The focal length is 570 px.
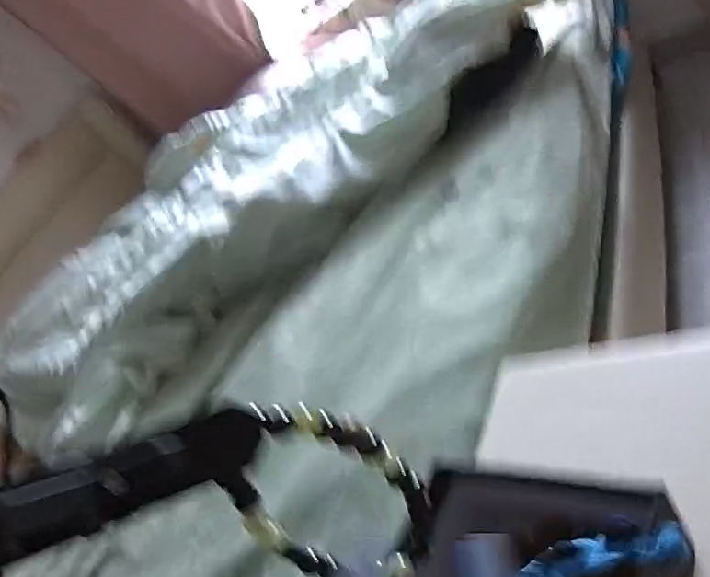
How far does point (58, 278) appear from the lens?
133.2 cm

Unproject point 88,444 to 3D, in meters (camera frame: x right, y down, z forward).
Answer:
(-0.430, 0.226, 0.809)

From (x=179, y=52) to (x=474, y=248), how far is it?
184.4 centimetres

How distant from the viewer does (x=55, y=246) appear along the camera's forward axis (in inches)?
80.40

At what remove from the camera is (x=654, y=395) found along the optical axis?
0.793 ft

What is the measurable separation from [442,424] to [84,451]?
70.8cm

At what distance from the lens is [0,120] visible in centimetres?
202.5

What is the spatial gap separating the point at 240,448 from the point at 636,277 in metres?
0.597

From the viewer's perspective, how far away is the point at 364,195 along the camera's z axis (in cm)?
66.7

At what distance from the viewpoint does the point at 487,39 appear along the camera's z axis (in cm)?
66.6

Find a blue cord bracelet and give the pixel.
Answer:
(596, 558)

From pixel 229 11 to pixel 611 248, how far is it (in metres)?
1.556

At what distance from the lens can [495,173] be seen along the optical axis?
21.08 inches

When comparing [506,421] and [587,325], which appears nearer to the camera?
[506,421]

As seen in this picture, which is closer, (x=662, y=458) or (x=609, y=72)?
(x=662, y=458)

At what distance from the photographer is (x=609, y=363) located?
275 millimetres

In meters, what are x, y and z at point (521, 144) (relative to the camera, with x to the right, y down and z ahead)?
(0.164, -0.152, 0.554)

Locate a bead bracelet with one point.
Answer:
(349, 502)

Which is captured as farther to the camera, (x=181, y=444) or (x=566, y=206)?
(x=566, y=206)
